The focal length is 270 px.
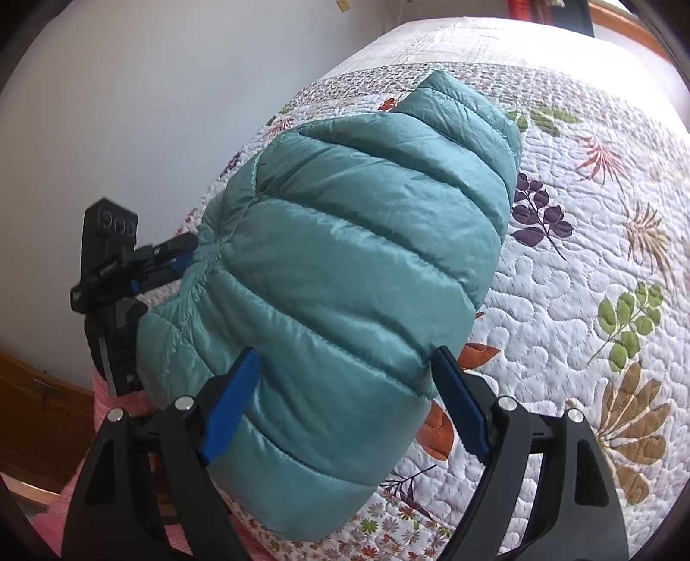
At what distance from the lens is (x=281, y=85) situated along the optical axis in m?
0.967

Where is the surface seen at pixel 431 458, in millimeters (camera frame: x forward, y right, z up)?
(172, 69, -141)

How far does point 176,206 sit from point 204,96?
1.578 feet

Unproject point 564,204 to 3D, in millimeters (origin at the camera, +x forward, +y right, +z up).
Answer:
(206, 236, 86)

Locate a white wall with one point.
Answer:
(129, 108)

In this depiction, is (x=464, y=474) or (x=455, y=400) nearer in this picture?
(x=455, y=400)

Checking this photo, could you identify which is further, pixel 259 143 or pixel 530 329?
pixel 259 143

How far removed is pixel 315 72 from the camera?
1040 mm

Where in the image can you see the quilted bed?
(594, 268)

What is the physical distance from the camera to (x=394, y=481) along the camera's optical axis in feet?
0.574

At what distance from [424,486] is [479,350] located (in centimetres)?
12.4

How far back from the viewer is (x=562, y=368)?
0.155 metres

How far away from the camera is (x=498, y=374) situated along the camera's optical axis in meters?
0.180

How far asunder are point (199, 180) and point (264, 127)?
1.754 ft

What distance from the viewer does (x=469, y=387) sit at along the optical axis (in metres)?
0.085

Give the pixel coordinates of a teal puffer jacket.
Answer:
[354, 258]

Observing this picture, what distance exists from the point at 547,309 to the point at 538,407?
8.5cm

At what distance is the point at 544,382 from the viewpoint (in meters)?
0.158

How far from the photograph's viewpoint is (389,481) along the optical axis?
0.581 ft
